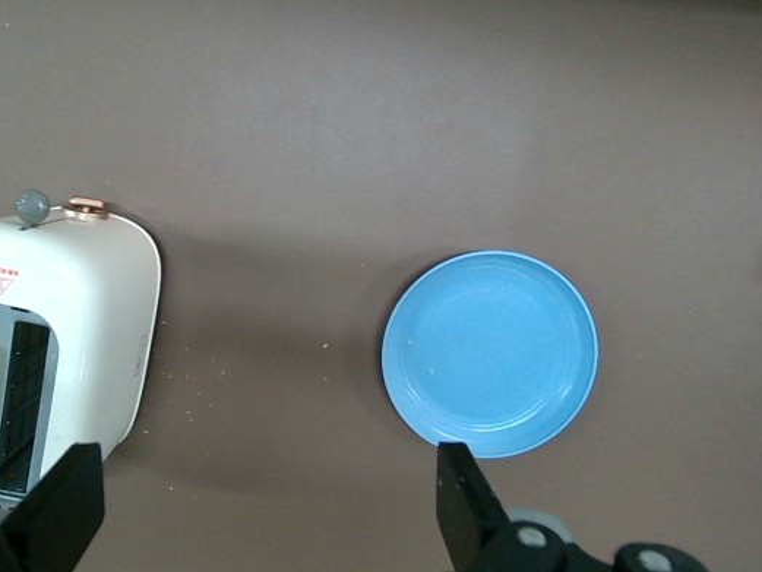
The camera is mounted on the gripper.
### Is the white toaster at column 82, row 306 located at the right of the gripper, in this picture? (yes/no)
no

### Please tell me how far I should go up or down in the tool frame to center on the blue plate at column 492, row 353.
Down: 7.8 cm.

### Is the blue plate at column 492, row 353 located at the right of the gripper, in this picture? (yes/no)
yes

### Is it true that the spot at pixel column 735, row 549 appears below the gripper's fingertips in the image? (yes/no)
Yes.

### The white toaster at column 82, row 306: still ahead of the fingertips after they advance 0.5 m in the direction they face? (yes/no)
no

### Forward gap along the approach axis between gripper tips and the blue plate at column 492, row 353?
Approximately 36.9 cm.

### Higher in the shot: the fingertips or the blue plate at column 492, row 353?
The blue plate at column 492, row 353.

